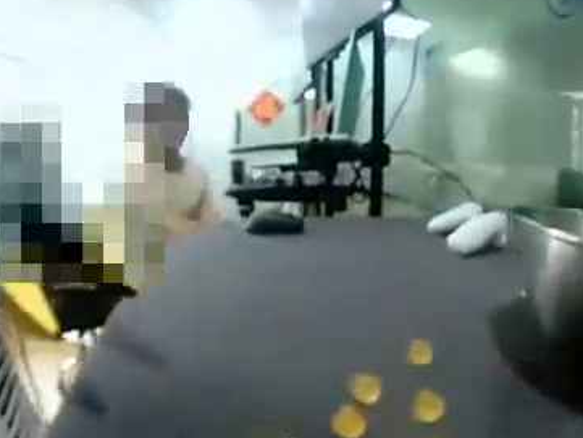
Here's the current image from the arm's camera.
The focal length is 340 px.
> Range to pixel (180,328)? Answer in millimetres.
Roughly 240 millimetres
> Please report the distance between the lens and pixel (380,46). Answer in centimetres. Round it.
Roughly 82 centimetres
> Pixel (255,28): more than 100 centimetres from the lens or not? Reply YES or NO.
YES
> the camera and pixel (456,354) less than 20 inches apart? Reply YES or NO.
YES
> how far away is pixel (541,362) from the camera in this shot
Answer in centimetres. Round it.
Roughly 16 centimetres
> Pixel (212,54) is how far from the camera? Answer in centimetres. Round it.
Roughly 288 centimetres
